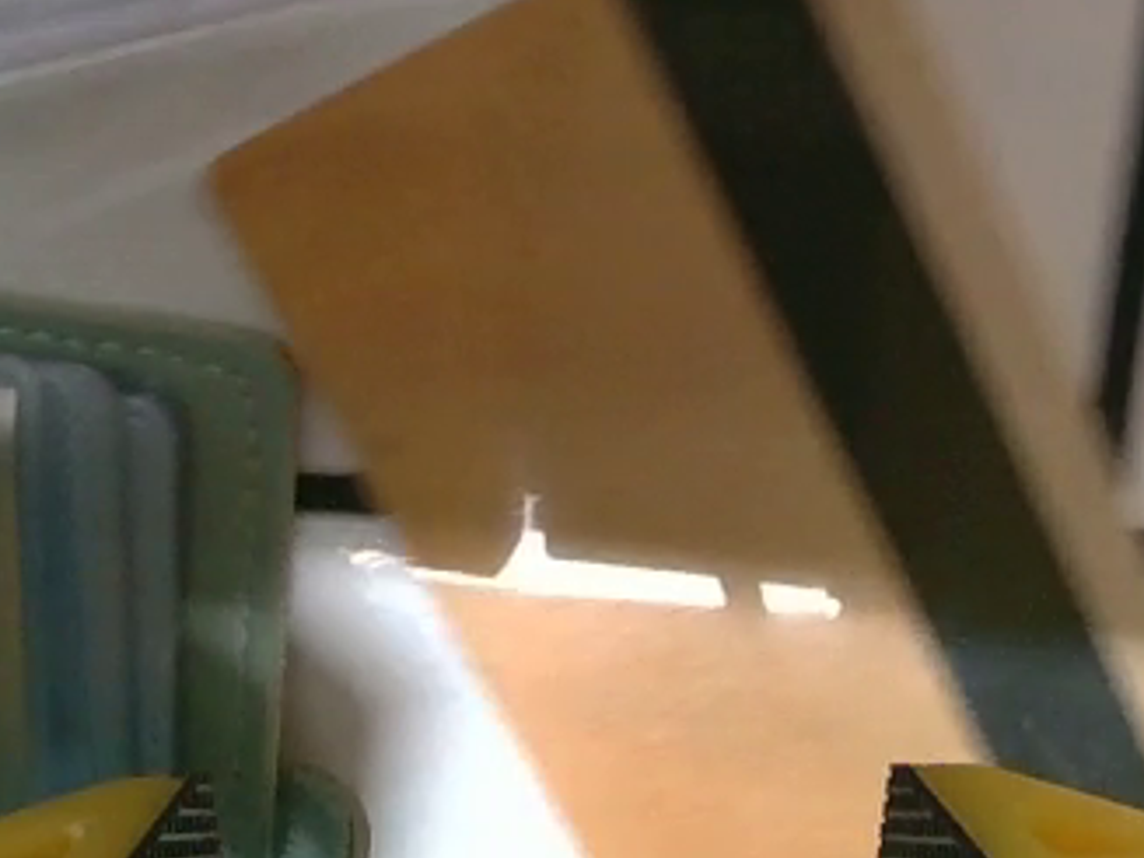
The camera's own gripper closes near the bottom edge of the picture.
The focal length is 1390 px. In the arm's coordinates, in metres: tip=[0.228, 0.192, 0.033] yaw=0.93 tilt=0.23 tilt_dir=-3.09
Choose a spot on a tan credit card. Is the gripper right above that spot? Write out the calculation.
Tan credit card: at (746, 562)
Going straight down, the gripper lands at: (589, 653)
Gap right in the image ≈ 0.013 m
Gap up in the image ≈ 0.010 m
Image right, in the arm's axes = (cos(yaw), sin(yaw)) = (cos(0.93), sin(0.93)) = (0.598, 0.802)
Image up, in the arm's axes = (-sin(yaw), cos(yaw)) = (-0.802, 0.598)
Move = gap right × image right + gap up × image up = 0.013 × (0.598, 0.802) + 0.010 × (-0.802, 0.598) = (0.000, 0.016) m
New position = tip + move = (0.228, 0.192) + (0.000, 0.016) = (0.228, 0.208) m
Length of the move = √(0.000² + 0.016²) = 0.016 m
Lined up (within 0.02 m)? 0.016 < 0.02, so yes
